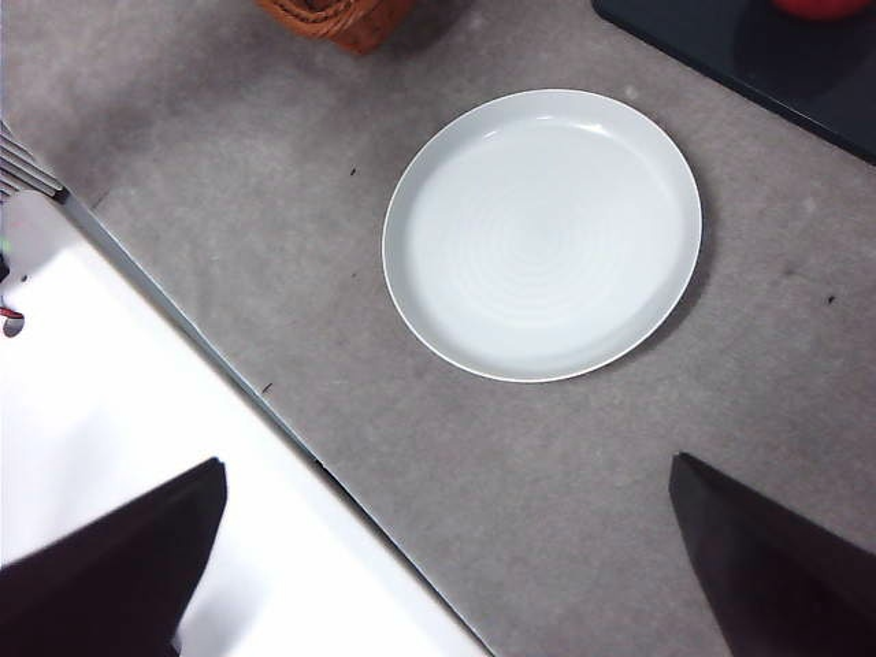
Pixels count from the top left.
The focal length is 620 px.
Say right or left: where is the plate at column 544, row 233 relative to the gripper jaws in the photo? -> right
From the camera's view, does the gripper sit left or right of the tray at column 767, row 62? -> left
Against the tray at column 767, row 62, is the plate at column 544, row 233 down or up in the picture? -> down
